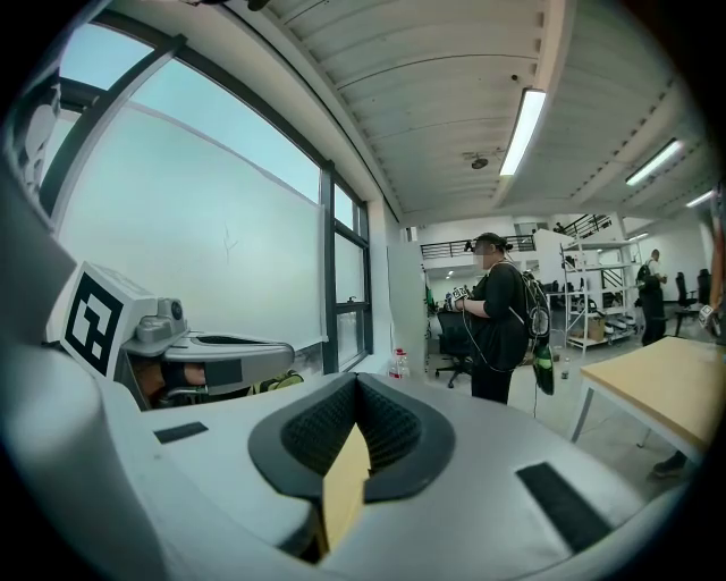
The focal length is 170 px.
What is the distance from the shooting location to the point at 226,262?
0.744 metres

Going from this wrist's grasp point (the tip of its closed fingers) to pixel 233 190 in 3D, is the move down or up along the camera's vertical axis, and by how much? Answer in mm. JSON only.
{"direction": "up", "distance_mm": 619}

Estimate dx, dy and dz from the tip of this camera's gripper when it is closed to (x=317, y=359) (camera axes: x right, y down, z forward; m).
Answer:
(-0.343, 0.521, 1.269)

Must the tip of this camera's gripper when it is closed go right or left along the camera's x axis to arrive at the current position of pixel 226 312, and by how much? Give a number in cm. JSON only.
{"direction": "left", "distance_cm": 65.5}

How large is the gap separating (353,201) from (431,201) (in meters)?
1.575

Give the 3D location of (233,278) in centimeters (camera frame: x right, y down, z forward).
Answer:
(-65.2, -6.6, 77.9)

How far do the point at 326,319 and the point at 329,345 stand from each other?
22.3cm

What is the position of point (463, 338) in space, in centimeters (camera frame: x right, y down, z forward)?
(147.6, 66.9, 215.8)

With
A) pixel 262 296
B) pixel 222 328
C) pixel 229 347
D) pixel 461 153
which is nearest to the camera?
pixel 229 347

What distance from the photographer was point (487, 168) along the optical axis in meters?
1.763

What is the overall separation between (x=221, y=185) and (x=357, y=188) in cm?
173.1

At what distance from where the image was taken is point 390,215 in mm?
2692

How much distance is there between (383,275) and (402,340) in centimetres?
86.0

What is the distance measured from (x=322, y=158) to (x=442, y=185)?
190.2 centimetres

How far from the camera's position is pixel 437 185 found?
2.317 metres

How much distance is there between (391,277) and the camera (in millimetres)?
2170

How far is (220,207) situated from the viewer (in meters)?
0.698

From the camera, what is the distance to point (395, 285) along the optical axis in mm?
2147

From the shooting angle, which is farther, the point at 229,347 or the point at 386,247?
the point at 386,247

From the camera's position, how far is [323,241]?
1478 mm

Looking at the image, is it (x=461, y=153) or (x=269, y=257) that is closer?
(x=269, y=257)

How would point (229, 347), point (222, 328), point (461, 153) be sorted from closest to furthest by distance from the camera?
point (229, 347), point (222, 328), point (461, 153)

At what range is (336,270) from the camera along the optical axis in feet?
5.486

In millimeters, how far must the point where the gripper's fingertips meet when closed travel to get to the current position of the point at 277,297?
1071

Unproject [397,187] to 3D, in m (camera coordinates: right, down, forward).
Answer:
(0.615, -1.630, 2.434)

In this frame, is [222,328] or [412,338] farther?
[412,338]

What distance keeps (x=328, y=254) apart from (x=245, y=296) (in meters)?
0.800
